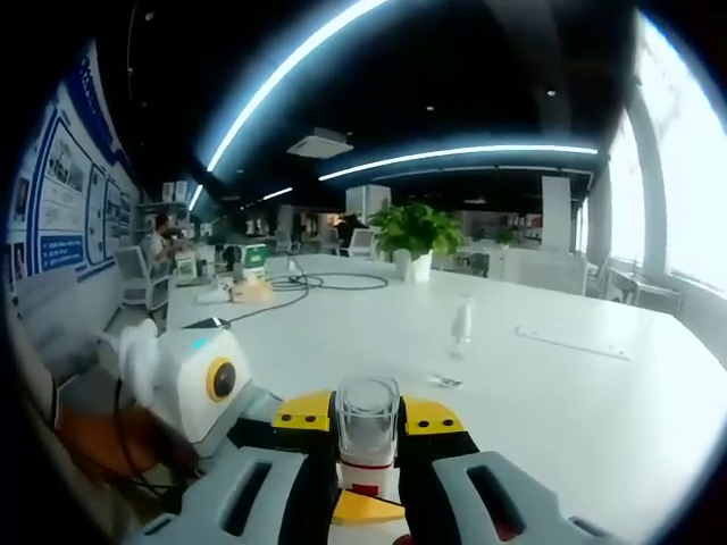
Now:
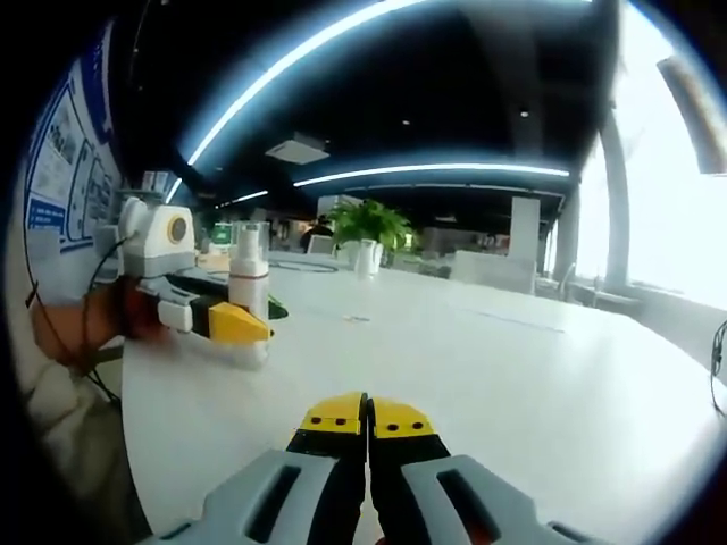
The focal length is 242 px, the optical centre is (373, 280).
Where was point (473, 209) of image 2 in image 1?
[503, 191]
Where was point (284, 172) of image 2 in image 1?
[308, 167]
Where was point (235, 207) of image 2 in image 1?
[261, 206]
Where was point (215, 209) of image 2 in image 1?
[240, 210]
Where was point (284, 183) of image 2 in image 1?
[309, 178]
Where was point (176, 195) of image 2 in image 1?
[199, 202]
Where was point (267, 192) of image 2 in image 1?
[292, 188]
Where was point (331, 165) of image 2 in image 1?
[355, 156]
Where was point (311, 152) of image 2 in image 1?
[334, 146]
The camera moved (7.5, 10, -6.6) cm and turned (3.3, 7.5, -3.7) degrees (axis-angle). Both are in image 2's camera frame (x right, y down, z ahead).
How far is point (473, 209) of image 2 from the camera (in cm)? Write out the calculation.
Same point in image 1: (503, 191)
Lens distortion: too large to triangulate
Depth by eye ≈ 486.5 cm
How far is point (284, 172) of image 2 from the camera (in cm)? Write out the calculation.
Same point in image 1: (308, 167)
Lens distortion: too large to triangulate
Depth by eye ≈ 438.3 cm
